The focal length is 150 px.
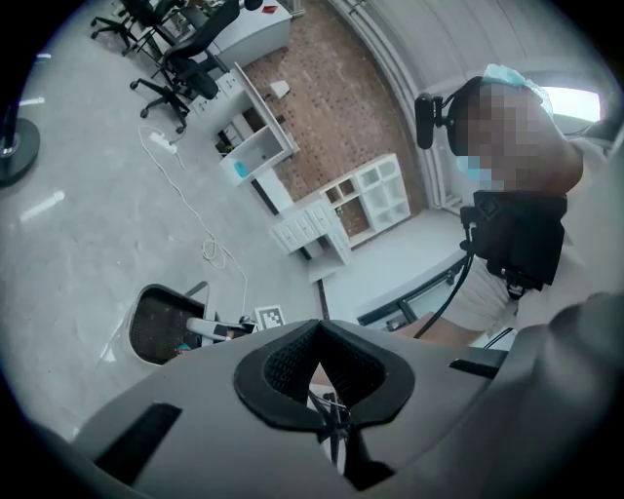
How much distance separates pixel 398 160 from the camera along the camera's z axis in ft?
6.370

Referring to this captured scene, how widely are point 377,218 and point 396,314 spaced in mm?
1471

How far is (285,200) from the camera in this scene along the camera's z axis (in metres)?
2.066

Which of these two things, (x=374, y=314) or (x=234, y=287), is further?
(x=374, y=314)

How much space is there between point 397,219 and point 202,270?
2502 mm

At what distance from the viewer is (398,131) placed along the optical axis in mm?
1711

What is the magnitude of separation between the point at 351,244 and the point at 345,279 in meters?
0.585

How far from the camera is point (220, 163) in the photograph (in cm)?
127.2

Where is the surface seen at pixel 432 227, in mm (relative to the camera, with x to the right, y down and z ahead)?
(1924, -351, 2036)

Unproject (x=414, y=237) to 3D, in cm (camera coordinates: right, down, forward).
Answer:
(161.3, -18.8, 211.9)

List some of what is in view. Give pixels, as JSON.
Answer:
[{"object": "container", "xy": [161, 326]}]

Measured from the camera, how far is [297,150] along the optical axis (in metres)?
1.749

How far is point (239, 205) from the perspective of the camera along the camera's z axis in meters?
1.319

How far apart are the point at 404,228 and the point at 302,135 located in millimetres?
2224

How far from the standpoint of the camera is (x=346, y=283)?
2.186 meters

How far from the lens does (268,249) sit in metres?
1.475

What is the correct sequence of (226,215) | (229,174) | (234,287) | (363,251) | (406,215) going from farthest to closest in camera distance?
1. (363,251)
2. (406,215)
3. (229,174)
4. (226,215)
5. (234,287)
